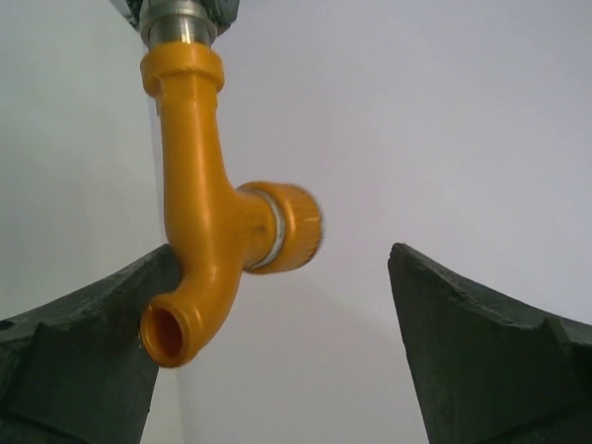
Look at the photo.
- How far are you from the faucet? Measure from the fingertips. In cm, please.
- 2.3 centimetres, roughly.
